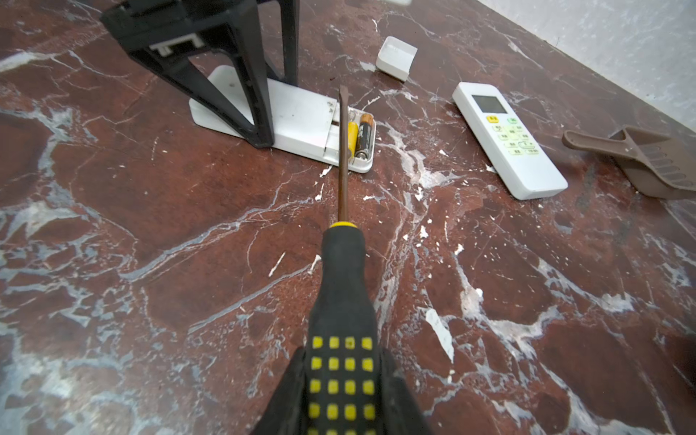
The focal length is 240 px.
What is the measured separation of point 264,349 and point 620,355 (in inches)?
9.35

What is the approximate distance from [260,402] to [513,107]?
0.37m

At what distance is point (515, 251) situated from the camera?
19.0cm

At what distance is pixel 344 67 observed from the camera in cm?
24.9

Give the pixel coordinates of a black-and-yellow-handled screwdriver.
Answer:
[343, 301]

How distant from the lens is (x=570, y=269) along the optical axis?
195mm

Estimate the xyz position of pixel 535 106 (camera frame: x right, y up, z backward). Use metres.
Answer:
(0.250, 0.135, -0.311)

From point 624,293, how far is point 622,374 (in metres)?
0.07

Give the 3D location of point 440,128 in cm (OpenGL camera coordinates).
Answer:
(10.0, 8.3, -24.1)

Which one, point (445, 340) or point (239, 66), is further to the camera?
point (445, 340)

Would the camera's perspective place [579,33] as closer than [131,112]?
No

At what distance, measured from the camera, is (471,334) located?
149mm

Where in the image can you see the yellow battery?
(352, 137)

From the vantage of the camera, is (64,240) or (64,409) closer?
(64,409)

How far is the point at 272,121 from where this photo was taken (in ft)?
0.51

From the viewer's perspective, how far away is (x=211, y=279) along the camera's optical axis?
129mm

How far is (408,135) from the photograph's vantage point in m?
0.22

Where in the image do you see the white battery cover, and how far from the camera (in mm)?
(395, 58), 273 mm

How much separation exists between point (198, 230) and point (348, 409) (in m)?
0.12

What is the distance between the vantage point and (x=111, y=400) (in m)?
0.10
